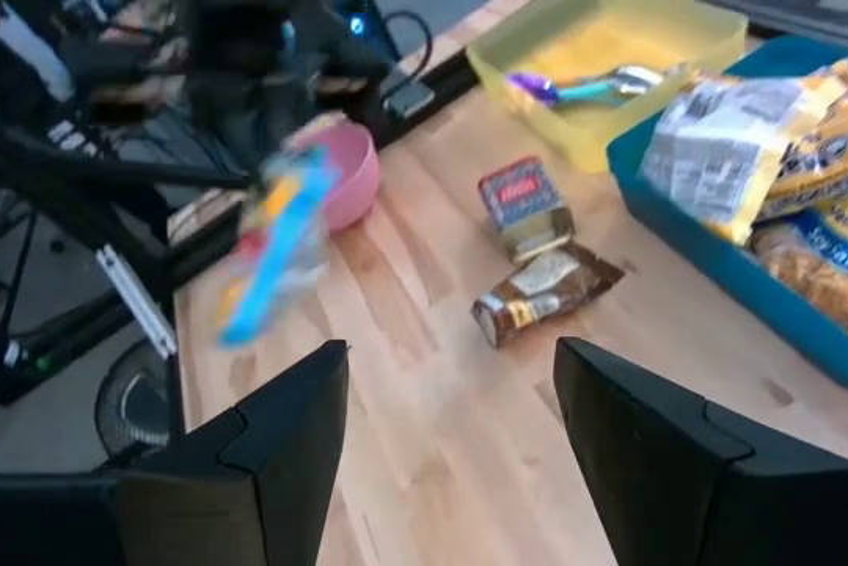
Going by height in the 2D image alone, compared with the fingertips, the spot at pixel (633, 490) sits lower.
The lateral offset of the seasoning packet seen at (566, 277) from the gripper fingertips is 12 centimeters right.
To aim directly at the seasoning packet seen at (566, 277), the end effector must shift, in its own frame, down.
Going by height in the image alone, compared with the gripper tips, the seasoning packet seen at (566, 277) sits higher.
